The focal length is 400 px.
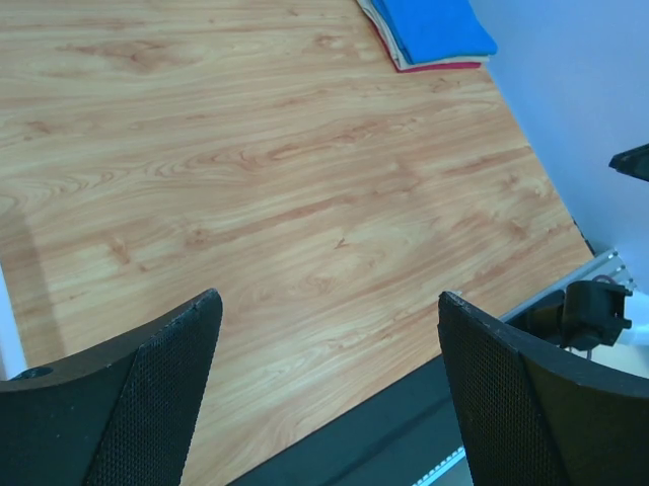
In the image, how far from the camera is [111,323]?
0.430 metres

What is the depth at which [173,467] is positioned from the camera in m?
0.105

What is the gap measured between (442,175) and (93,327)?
56.4 cm

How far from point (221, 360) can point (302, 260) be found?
0.542 feet

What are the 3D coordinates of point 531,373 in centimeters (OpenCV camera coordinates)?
(4.1, 2.6, 8.0)

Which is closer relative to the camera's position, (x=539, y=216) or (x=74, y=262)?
(x=74, y=262)

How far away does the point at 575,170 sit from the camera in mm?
822

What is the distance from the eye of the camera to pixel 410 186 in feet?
2.144

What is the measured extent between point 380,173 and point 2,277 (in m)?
0.494

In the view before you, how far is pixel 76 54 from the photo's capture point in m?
0.513

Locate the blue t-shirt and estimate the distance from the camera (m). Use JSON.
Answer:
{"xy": [431, 25], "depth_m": 0.744}

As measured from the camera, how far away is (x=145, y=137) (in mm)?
512

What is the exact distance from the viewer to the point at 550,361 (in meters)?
0.082

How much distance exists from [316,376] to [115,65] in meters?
0.492

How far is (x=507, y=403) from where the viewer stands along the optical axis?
9.0 centimetres

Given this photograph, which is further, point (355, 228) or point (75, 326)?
point (355, 228)

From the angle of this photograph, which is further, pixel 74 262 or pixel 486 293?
pixel 486 293

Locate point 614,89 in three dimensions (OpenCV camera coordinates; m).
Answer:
(0.520, -0.288, 0.719)
